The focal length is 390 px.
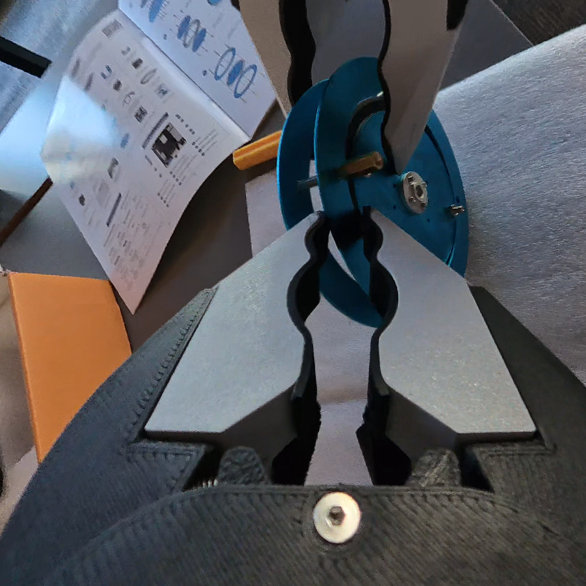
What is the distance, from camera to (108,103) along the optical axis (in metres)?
0.411

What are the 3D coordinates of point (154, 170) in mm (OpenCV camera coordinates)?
(-121, -114, 363)

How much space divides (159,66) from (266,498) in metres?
0.432

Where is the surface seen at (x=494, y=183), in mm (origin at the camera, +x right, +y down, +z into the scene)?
(114, -62, 197)

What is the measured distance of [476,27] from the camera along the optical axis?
8.08 inches

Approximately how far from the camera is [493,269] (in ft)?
0.648

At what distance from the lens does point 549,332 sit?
0.592ft

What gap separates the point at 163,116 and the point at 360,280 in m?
0.309

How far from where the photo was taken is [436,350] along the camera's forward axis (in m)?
0.077

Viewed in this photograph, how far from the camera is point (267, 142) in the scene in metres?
0.287

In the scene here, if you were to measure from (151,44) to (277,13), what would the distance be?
347mm

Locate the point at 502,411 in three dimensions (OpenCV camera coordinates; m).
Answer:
(0.037, 0.020, 0.065)

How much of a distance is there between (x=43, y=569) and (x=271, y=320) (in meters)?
0.050

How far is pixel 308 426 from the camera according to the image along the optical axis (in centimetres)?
26.4

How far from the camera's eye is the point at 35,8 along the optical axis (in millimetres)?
2386

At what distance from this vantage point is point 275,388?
0.075m
